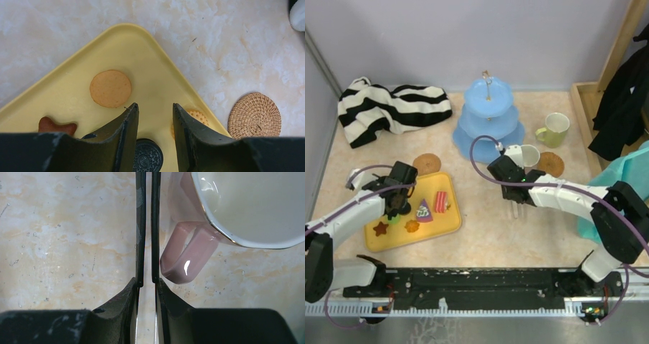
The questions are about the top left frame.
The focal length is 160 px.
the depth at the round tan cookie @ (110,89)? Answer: The depth is 169 millimetres.
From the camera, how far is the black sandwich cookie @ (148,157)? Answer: Roughly 178 millimetres from the viewpoint.
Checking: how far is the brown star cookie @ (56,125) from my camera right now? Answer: Depth: 160 millimetres.
